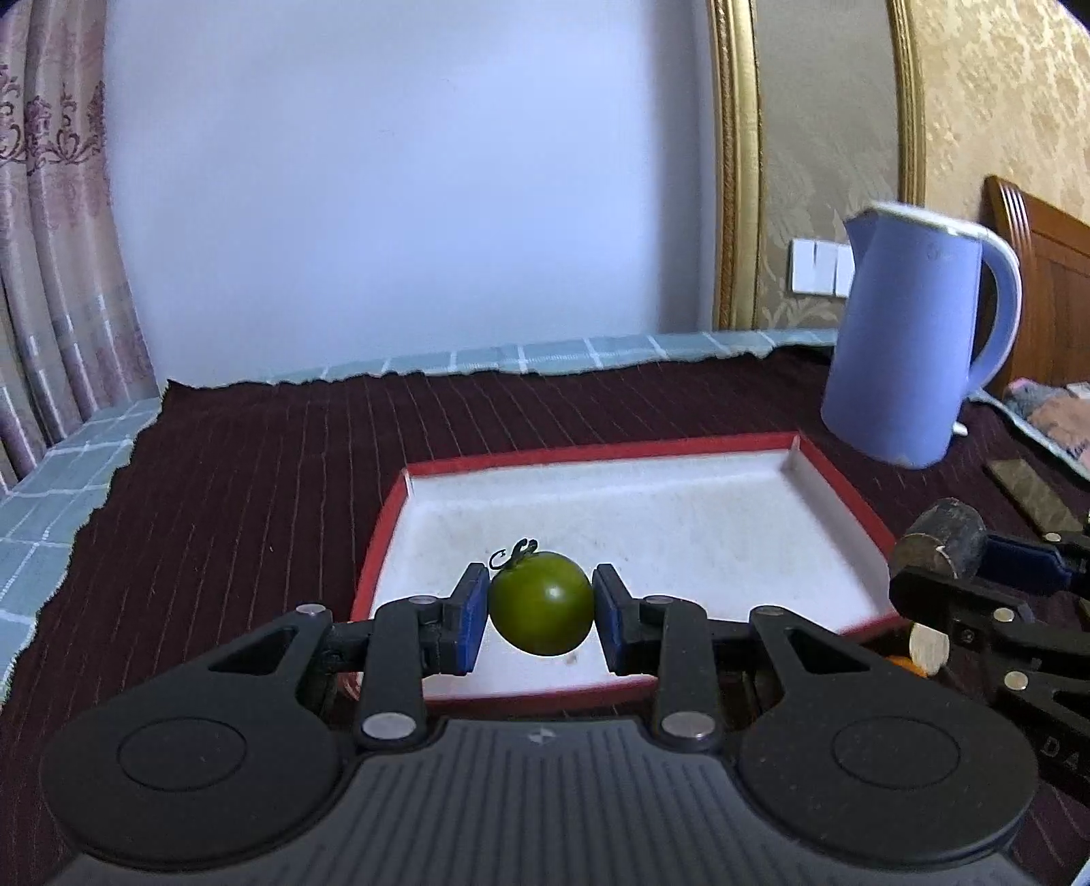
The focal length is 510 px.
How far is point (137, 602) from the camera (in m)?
0.279
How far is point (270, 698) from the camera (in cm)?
6.1
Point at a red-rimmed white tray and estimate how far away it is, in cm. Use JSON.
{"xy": [732, 524], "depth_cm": 33.9}
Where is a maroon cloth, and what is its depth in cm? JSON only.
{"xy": [240, 512], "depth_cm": 37.7}
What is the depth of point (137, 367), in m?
0.897
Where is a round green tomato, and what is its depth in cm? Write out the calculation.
Pixel: (539, 598)
Endpoints: (497, 630), (588, 581)
Size in the image = sqrt((588 - 497)**2 + (630 - 581)**2) = 103 px
Real size ~ 2.8 cm
Distance = focal length * real size / size in the image = 510 * 2.8 / 103 = 13.9 cm
